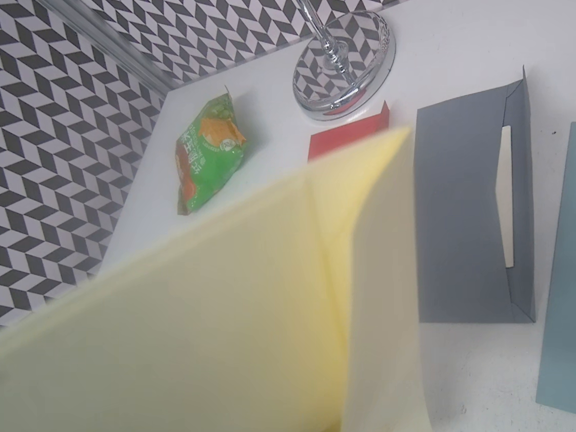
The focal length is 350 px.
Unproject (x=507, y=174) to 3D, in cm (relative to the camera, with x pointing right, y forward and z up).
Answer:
(19.4, 27.3, 3.6)

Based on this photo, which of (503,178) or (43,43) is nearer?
(503,178)

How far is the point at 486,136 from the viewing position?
0.993ft

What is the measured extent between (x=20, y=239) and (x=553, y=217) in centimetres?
72.4

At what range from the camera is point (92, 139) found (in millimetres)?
720

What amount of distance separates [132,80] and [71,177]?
208 millimetres

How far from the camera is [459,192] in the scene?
296mm

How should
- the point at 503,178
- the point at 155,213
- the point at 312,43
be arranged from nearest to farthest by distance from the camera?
1. the point at 503,178
2. the point at 312,43
3. the point at 155,213

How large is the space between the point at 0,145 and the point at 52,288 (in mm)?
206

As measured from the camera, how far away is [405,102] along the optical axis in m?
0.39

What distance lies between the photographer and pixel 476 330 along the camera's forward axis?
23.6 centimetres

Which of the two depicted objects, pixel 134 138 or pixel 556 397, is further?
pixel 134 138

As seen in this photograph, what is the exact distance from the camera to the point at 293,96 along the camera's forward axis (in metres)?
0.50

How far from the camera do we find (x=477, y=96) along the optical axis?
330mm

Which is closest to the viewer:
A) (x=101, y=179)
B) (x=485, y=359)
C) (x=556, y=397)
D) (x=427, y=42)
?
(x=556, y=397)

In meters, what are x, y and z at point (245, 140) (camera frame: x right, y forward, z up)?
(-0.054, 0.555, 0.101)

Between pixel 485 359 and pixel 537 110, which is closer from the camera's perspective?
pixel 485 359

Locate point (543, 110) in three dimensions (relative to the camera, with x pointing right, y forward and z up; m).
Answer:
(0.232, 0.278, 0.092)

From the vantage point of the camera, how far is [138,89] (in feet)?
2.56

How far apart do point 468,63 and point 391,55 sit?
0.351 feet

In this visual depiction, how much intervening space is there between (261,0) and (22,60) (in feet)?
1.25

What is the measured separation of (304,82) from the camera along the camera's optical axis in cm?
49.4

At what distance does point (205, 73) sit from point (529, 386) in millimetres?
712
